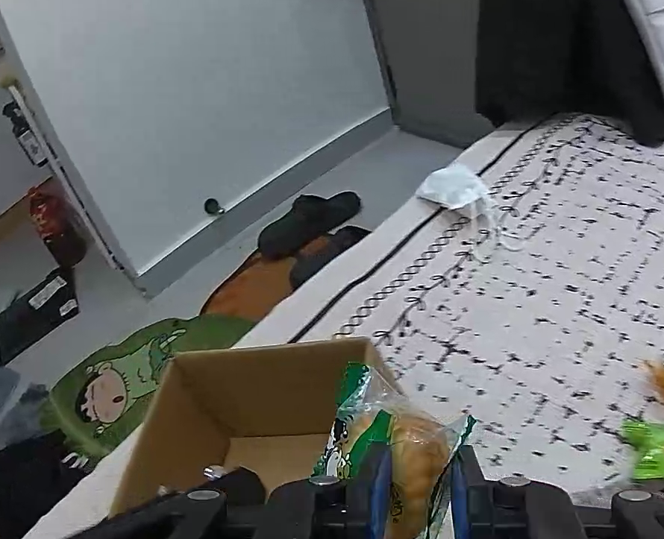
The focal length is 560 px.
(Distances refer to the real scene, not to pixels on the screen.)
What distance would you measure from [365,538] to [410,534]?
0.141 ft

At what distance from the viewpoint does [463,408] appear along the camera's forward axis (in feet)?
1.229

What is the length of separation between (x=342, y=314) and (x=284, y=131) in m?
1.123

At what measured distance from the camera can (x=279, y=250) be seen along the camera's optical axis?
1.340m

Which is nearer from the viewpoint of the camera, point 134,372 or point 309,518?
point 309,518

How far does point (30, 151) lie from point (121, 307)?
1.735 ft

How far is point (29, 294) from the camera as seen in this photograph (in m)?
1.594

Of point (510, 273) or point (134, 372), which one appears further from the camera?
point (134, 372)

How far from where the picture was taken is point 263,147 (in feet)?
4.910

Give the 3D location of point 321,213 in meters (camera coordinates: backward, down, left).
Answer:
(-1.366, -0.137, 0.028)

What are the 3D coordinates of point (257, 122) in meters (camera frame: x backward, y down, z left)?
(-1.454, -0.393, 0.205)

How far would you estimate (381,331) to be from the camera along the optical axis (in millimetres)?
455

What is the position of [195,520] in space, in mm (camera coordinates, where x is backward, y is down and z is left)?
(-82, 40, 24)

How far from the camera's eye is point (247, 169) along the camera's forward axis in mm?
1485

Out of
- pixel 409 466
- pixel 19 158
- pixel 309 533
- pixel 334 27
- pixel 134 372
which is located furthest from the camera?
pixel 19 158

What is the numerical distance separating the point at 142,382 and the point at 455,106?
3.510 feet

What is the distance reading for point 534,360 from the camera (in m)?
0.380

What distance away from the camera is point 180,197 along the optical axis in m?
1.401

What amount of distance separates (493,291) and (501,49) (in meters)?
0.306

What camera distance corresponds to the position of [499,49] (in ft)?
1.916

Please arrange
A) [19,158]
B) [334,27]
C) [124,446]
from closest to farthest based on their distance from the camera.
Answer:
[124,446], [334,27], [19,158]

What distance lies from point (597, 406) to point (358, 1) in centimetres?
144.1

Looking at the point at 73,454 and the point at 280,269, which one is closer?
the point at 73,454
